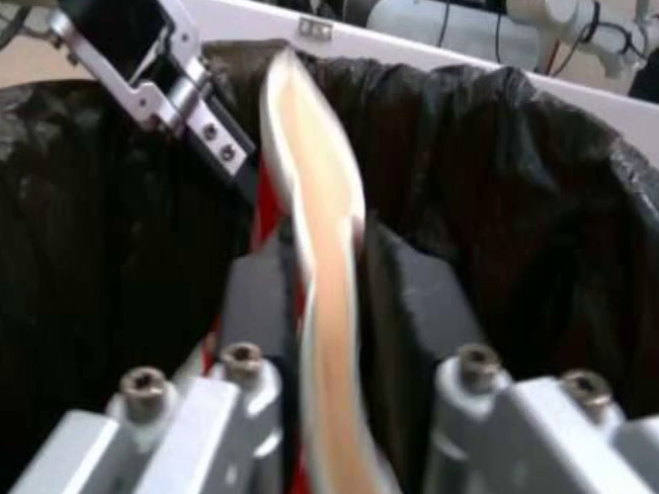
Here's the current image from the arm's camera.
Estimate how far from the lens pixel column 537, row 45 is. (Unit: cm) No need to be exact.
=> 134 cm
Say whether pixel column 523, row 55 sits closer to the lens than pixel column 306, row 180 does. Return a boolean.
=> False
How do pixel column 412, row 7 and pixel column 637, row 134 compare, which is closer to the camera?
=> Pixel column 637, row 134
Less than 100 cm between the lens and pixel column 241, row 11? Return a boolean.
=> True
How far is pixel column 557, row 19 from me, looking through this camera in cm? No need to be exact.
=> 110 cm
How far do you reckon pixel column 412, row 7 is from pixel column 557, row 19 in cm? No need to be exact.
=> 33 cm
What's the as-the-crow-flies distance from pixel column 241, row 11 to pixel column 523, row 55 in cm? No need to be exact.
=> 99 cm
